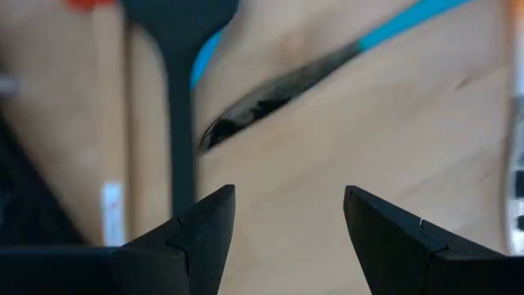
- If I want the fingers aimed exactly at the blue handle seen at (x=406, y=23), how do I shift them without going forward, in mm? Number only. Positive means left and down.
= (-88, -76)
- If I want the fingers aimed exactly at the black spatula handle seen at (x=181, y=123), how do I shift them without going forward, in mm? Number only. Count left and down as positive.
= (71, -8)
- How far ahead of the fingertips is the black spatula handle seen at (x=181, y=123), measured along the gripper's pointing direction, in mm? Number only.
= 91
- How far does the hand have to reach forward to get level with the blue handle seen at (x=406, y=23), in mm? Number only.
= 105
